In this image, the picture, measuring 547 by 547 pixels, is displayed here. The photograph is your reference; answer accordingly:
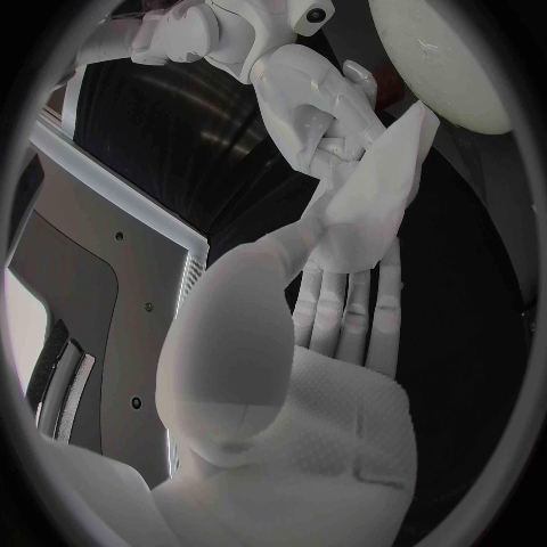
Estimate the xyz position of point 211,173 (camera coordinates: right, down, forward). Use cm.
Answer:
(-52.0, -66.4, 110.3)

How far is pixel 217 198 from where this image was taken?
132.2 cm

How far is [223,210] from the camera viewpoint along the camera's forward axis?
4.685ft

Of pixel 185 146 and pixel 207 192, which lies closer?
pixel 185 146

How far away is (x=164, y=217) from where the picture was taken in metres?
1.33

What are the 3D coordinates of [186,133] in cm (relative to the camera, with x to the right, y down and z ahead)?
(-61.8, -79.0, 80.3)

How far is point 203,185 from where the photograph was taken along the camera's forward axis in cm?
118.4

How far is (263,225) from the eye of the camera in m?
1.04

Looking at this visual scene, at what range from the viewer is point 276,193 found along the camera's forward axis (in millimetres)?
1034

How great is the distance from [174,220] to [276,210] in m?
1.18

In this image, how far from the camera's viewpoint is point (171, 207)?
1.37 m

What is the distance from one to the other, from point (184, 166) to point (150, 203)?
575 millimetres

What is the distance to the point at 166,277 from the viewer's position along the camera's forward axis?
1239mm

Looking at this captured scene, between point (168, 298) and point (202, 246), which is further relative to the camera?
point (202, 246)

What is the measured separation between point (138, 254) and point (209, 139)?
982 millimetres

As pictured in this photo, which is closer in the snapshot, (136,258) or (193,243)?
(136,258)

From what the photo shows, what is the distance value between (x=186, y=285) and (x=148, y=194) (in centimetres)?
87.1
